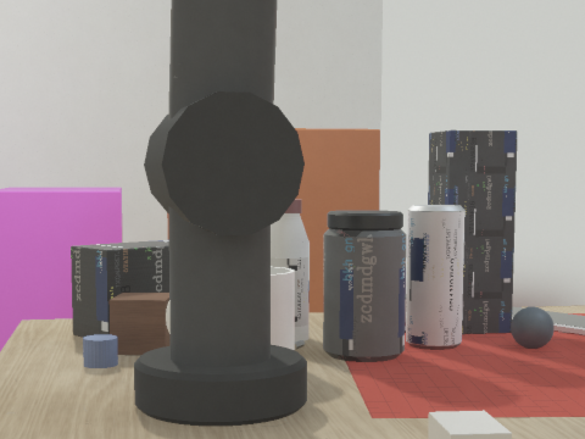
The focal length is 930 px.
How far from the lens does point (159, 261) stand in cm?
93.1

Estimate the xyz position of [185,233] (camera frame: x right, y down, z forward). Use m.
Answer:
(-0.072, 0.010, 0.629)

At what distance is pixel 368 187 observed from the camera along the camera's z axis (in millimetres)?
2707

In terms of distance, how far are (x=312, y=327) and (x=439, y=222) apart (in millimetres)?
209

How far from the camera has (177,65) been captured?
0.630 metres

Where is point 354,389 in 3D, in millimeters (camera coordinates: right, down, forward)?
(47, 131, 710)

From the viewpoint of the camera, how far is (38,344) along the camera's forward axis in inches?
35.06

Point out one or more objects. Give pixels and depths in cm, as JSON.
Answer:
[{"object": "box", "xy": [489, 217], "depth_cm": 94.7}, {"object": "ball", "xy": [531, 327], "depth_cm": 85.5}]

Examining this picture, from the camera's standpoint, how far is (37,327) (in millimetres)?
987

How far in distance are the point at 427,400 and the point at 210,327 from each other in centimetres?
17.3

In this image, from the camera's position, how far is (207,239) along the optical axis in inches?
24.50

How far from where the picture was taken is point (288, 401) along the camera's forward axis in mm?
625

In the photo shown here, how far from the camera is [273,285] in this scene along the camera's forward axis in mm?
761

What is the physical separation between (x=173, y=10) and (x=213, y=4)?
37 millimetres
